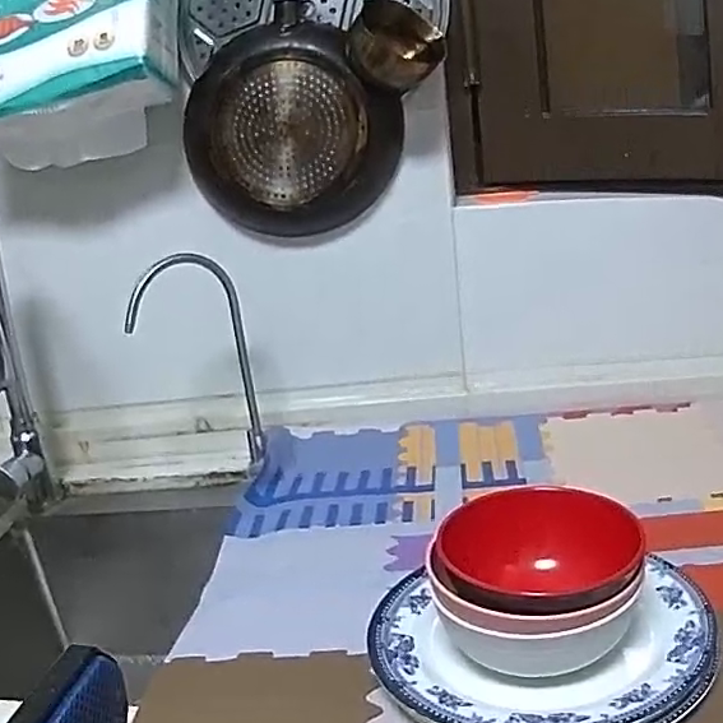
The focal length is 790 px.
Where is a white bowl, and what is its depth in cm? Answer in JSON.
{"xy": [504, 652], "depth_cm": 40.5}
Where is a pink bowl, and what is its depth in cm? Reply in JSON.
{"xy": [446, 599], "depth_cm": 41.2}
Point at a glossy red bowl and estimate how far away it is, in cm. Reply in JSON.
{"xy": [532, 548], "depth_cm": 47.1}
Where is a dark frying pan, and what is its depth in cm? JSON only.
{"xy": [291, 146], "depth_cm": 70.6}
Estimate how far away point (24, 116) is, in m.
0.613
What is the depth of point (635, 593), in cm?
41.3
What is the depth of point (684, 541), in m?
0.589
